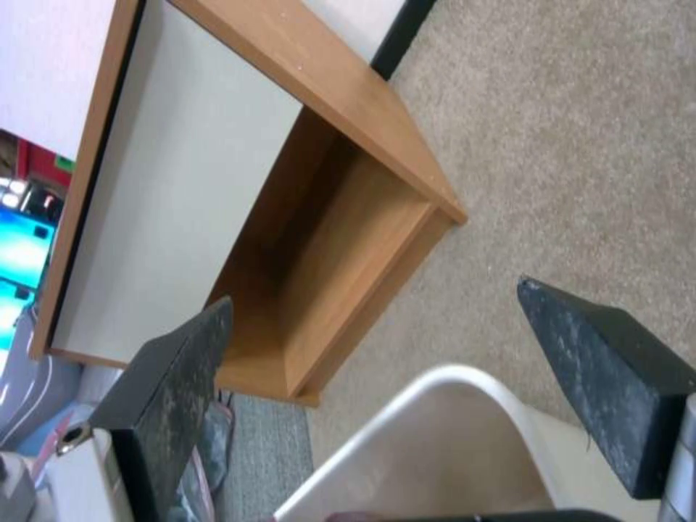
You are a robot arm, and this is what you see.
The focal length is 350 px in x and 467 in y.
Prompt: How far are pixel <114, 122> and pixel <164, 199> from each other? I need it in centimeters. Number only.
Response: 7.5

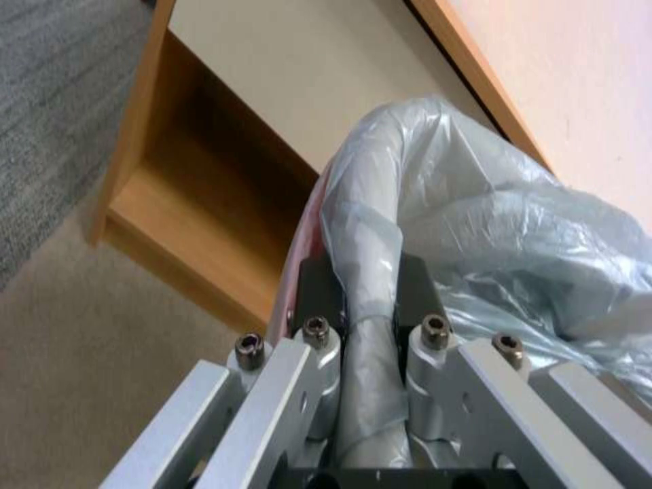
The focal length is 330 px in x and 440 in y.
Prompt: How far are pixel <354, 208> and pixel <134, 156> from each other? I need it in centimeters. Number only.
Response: 40.5

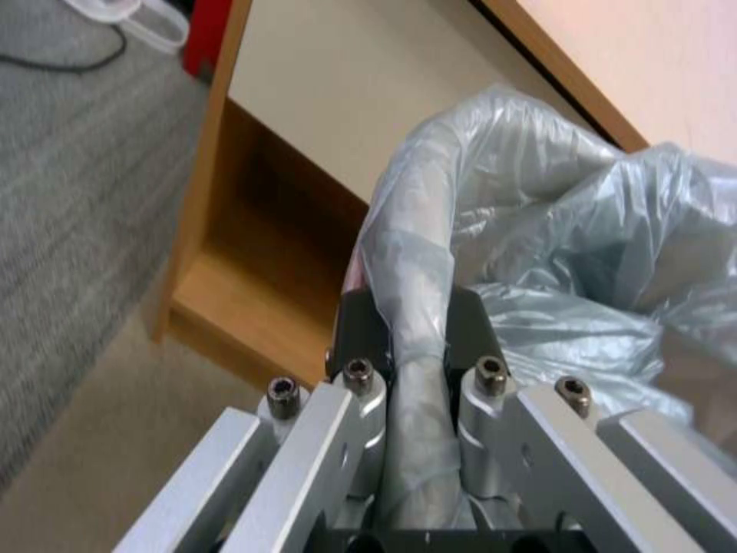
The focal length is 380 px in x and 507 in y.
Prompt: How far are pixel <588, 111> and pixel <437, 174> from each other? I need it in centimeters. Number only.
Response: 22.8

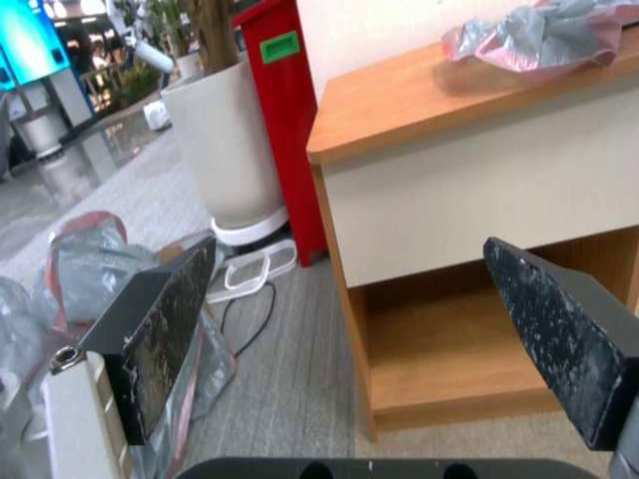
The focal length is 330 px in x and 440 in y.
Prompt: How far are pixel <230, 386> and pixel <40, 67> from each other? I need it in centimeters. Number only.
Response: 591.0

